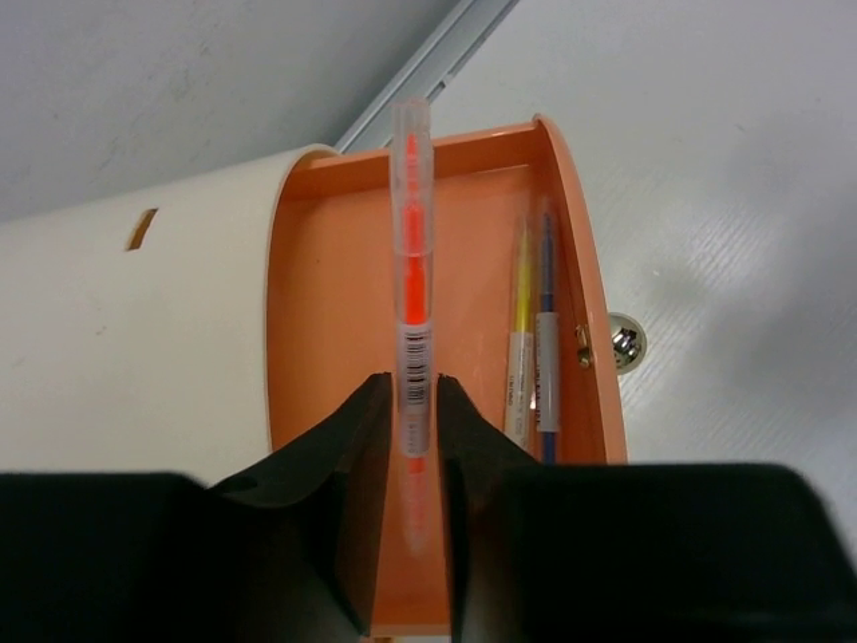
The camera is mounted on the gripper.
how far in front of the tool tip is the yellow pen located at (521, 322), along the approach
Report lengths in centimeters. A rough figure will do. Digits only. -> 6
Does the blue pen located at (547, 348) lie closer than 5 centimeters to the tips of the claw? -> no
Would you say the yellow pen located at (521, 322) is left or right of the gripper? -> right
